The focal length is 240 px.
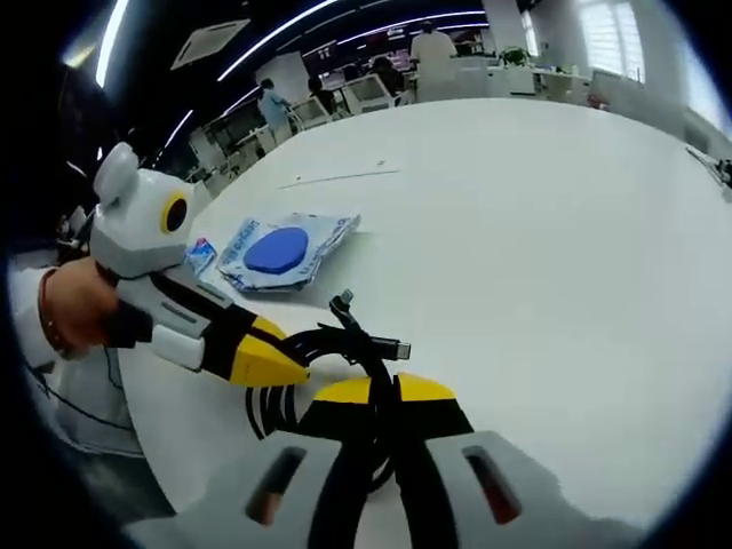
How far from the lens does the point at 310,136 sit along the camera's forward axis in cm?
84.5

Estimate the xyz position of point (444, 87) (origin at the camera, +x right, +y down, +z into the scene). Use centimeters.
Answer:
(39.5, -107.7, 110.5)

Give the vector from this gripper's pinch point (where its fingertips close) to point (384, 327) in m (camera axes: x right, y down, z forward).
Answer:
(-0.006, -0.009, 0.053)

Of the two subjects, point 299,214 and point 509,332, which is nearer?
point 509,332

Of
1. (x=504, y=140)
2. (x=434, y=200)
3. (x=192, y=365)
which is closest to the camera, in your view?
(x=192, y=365)

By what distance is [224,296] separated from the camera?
0.520 feet

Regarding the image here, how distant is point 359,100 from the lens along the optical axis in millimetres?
2227

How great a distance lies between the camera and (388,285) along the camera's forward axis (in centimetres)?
20.9

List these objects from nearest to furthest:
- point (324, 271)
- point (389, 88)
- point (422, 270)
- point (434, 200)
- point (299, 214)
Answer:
point (422, 270), point (324, 271), point (434, 200), point (299, 214), point (389, 88)

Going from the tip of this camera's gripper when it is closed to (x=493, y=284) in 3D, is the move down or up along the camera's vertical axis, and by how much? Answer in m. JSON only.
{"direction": "up", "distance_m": 0.042}

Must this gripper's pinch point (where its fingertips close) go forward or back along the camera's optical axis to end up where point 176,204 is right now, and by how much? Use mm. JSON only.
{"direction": "back", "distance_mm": 19}

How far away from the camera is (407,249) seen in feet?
0.761

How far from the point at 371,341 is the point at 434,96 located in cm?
153.2

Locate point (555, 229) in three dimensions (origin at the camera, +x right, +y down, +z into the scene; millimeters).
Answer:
(175, -38, 189)

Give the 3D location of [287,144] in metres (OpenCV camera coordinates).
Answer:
(-0.393, -0.533, 0.896)

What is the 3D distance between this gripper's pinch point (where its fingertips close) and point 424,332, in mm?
47

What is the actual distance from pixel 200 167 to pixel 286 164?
17.558 feet

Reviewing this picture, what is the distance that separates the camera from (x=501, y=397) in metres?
0.119

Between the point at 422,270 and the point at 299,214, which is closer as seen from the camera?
the point at 422,270

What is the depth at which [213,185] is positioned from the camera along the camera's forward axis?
376.3 centimetres

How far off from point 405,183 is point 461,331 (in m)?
0.231

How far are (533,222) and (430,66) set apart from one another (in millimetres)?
1464

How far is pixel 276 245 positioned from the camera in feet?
0.929

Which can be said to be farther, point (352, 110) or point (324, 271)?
point (352, 110)

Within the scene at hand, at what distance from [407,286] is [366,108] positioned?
272.2cm

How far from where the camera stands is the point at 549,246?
0.179 meters
